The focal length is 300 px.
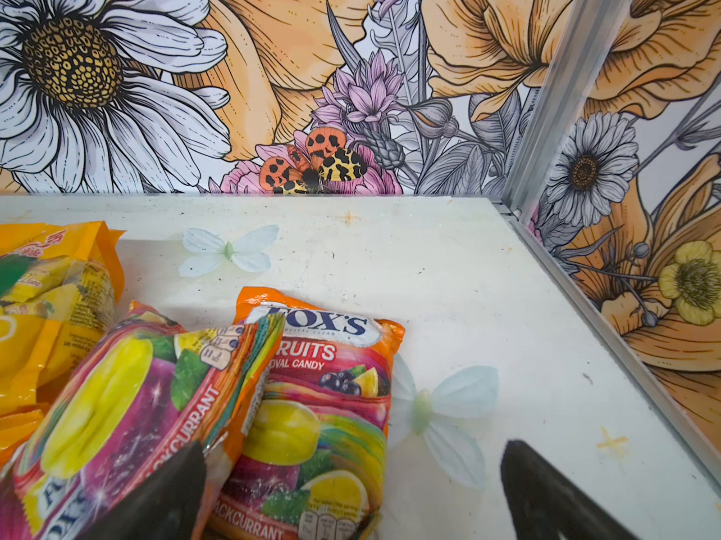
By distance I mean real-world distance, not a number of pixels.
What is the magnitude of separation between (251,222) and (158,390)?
268 millimetres

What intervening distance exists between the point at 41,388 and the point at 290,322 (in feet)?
0.46

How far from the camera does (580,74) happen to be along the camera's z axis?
371 millimetres

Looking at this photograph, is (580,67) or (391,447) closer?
(391,447)

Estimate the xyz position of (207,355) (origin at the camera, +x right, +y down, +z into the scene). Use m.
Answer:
(-0.068, 0.035, 0.130)

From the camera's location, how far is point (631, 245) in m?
0.32

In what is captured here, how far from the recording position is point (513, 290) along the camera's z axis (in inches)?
11.84

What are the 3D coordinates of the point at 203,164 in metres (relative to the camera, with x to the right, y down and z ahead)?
(-0.216, -0.134, 0.418)

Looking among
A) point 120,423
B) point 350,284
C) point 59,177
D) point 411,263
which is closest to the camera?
point 120,423

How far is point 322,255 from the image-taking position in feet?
1.05

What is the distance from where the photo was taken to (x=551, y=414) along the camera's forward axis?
20.7cm

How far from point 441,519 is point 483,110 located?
42.9 cm

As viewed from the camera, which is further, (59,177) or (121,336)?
(59,177)

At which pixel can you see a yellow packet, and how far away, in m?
[0, 326], 0.163 m

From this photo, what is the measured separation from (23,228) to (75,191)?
211mm

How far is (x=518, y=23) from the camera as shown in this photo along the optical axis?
36.2 centimetres

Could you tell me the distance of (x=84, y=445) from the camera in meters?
0.11

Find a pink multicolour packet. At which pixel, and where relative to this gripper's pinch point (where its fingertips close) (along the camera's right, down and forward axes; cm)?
(126, 421), offset (-8.5, -0.2, 1.8)

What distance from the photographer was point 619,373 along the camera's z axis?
23.6 cm
